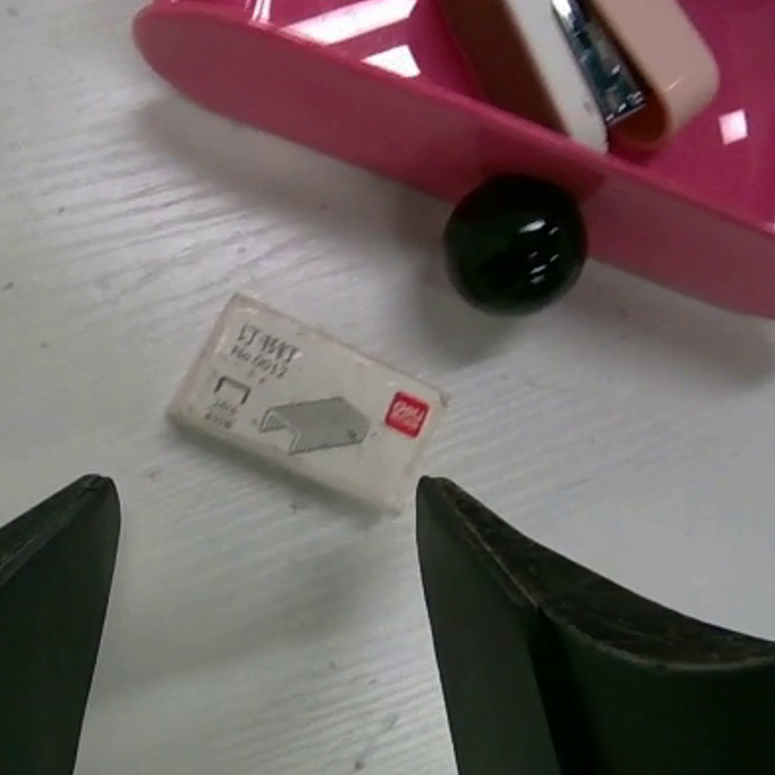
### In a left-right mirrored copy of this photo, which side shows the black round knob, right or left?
left

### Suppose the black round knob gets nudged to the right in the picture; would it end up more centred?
no

